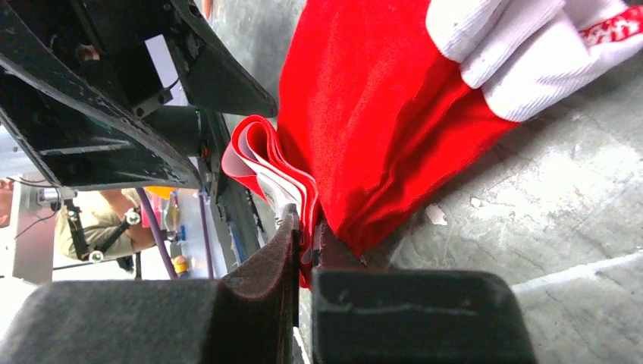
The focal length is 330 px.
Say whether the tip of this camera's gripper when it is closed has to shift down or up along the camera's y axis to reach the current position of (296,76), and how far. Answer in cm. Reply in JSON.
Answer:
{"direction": "up", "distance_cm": 6.2}

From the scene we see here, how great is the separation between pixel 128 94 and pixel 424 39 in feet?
0.685

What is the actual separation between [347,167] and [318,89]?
0.038m

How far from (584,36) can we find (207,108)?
0.221 metres

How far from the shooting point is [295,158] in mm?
148

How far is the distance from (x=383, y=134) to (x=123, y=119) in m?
0.124

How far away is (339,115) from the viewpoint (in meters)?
0.112

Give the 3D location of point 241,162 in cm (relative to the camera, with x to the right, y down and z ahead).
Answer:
(-4.1, -0.8, 15.7)

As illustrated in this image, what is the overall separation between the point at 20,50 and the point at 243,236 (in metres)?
0.205

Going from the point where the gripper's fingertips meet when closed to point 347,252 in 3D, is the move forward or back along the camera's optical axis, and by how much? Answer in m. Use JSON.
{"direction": "back", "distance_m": 0.053}

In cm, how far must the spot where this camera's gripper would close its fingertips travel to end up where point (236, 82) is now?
11.5

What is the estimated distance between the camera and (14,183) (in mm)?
834

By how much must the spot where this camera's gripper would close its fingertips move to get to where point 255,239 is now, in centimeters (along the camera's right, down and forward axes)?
(-5.3, 3.0, 12.3)

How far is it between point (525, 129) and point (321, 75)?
7.1 centimetres

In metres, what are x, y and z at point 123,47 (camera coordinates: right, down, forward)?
(-0.122, -0.080, 0.196)

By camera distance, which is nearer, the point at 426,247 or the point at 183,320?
the point at 183,320

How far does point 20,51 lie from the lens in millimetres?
135

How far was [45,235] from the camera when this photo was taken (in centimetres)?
89.3

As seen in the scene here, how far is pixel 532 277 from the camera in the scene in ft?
0.257

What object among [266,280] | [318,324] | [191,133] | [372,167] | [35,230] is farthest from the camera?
[35,230]

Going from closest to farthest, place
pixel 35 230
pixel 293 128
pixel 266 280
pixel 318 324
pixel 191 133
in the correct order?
pixel 318 324
pixel 266 280
pixel 293 128
pixel 191 133
pixel 35 230

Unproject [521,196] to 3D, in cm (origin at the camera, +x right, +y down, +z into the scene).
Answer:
(4.7, 0.4, 8.0)

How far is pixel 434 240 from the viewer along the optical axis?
0.105 metres

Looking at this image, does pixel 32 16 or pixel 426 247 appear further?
pixel 32 16

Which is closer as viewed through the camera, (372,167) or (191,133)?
(372,167)

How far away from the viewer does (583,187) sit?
68 millimetres

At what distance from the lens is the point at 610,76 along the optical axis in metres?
0.064
